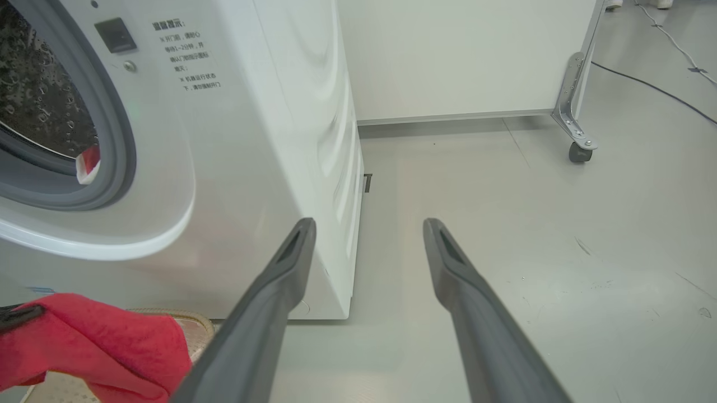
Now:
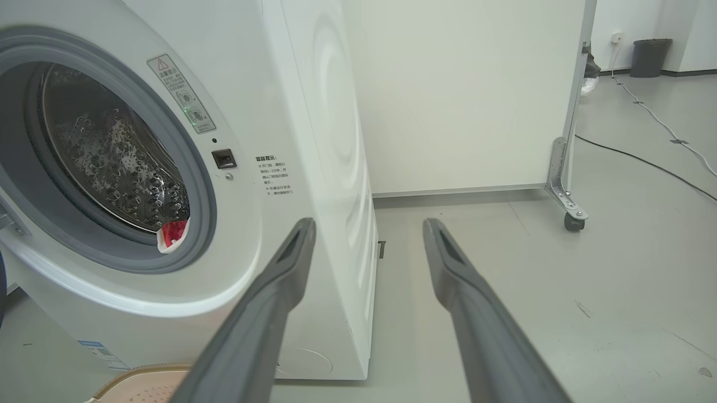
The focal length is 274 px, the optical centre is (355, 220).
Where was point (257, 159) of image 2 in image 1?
[156, 27]
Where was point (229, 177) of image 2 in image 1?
[131, 66]
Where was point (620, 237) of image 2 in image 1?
[627, 171]
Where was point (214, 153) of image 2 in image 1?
[99, 27]
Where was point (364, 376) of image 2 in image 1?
[345, 316]
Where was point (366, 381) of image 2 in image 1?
[348, 320]
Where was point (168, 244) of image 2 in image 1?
[88, 173]
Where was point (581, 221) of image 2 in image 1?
[589, 152]
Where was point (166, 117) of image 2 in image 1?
out of view
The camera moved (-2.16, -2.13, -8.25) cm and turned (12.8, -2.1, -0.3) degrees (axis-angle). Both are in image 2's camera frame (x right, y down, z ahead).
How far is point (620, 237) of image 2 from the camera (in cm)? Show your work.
Match in image 1: (627, 171)
Lens distortion: too large to triangulate
Depth ≈ 75.0 cm
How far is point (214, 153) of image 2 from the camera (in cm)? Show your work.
Match in image 1: (99, 27)
Lens distortion: too large to triangulate
Depth ≈ 30.8 cm
